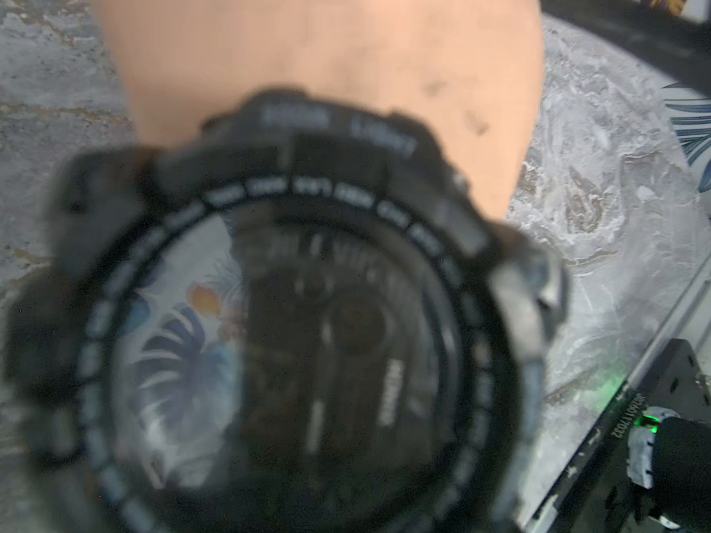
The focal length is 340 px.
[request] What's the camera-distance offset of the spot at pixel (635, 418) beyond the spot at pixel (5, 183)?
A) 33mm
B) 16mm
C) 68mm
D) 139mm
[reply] D
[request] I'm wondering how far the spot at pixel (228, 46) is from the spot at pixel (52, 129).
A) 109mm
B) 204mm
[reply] A
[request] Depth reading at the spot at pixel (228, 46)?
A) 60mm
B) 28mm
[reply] A
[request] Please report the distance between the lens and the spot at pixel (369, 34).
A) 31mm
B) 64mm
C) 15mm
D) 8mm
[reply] B
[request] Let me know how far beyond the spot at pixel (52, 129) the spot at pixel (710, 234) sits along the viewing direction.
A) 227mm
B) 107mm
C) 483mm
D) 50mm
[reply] A
